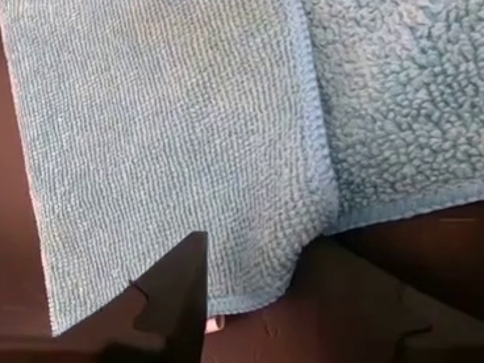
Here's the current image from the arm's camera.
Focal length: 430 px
| the blue towel seen at x=284, y=87 forward offset from the gripper tips along the gripper's axis | 0.2 inches |
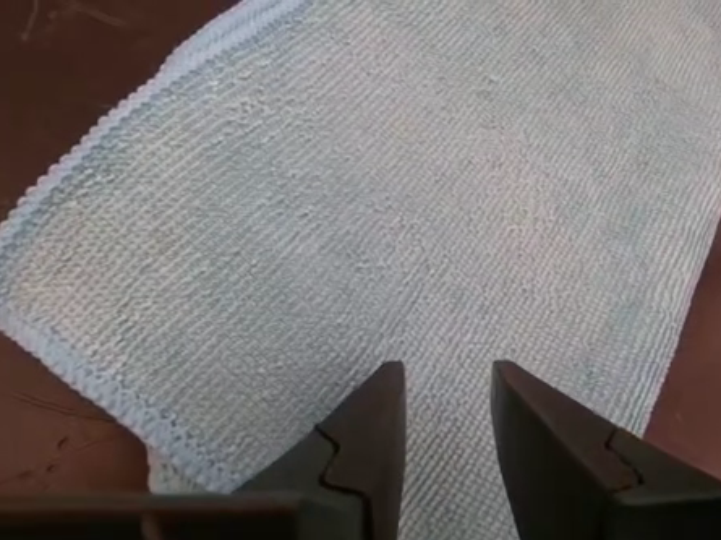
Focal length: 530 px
| the cloth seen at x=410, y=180 forward offset from the gripper tips along the gripper's axis | 1.7 inches |
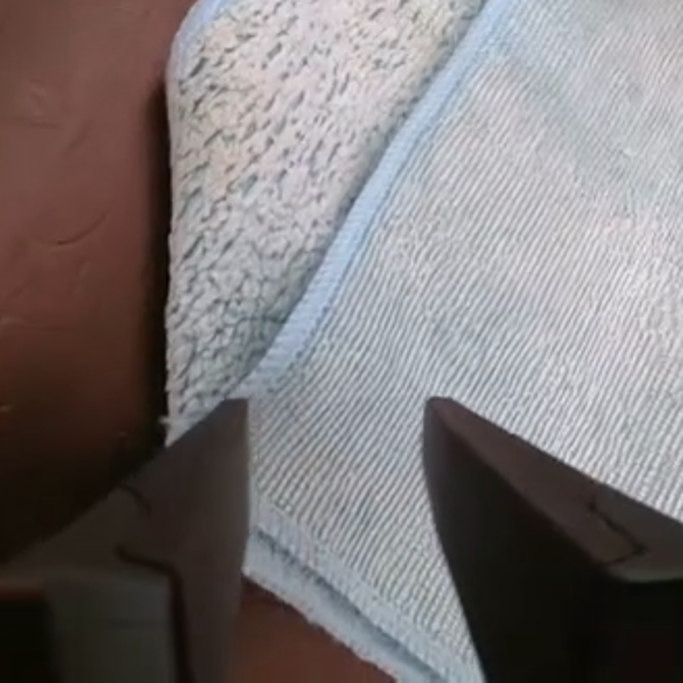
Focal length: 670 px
| the towel seen at x=557, y=268 forward offset from the gripper tips along the gripper's axis | 2.4 inches |
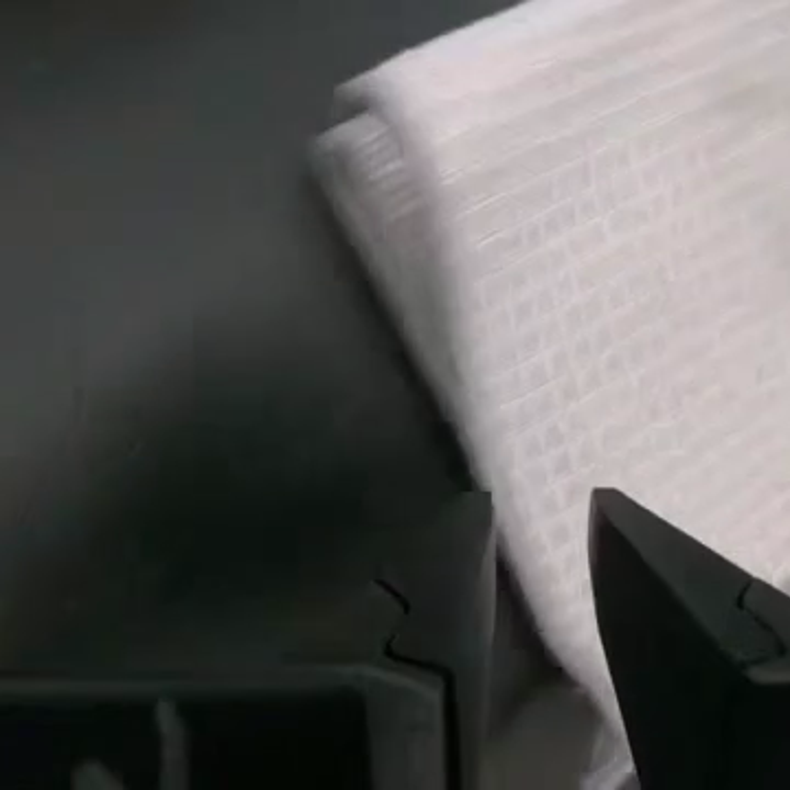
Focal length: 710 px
| the white towel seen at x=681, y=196 forward offset from the gripper tips along the gripper's axis | 3.4 inches |
